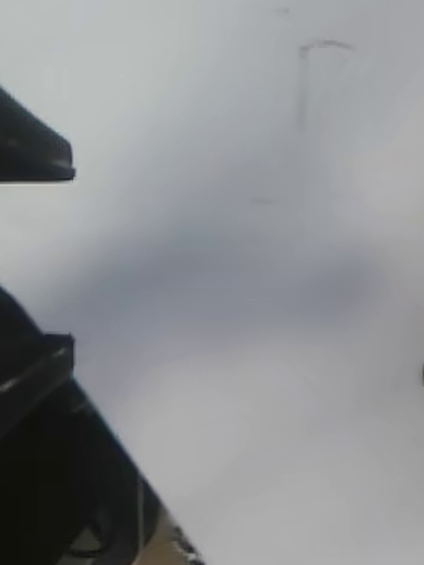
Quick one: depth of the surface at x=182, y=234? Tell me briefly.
Maybe 31.1 cm.
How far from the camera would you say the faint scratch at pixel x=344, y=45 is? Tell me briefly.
That's 29.8 cm.
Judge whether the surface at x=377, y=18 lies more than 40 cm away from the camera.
no
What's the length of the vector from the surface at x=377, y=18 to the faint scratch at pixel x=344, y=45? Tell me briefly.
roughly 1.7 cm
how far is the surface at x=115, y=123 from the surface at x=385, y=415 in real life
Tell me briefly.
Somewhere around 17.1 cm.
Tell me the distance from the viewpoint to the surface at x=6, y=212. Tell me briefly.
I'd estimate 30.8 cm.
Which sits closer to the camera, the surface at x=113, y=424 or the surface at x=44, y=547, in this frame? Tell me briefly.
It's the surface at x=113, y=424.
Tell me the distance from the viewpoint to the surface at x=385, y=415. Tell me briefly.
Around 32.7 cm.
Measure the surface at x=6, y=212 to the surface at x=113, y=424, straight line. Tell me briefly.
Best guess: 10.3 cm.
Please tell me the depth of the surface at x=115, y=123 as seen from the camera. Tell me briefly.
Looks like 30.2 cm.
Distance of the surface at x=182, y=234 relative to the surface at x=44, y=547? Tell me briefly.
My estimate is 63.3 cm.
